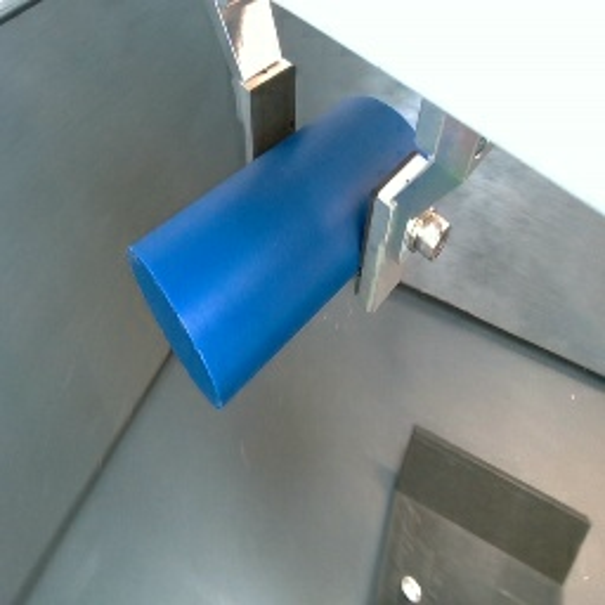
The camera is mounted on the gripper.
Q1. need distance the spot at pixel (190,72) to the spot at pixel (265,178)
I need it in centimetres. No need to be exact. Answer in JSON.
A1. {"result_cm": 28}

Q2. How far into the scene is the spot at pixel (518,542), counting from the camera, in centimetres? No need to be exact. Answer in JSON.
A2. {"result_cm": 26}

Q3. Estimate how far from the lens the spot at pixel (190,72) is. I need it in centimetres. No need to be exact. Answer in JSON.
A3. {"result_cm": 36}

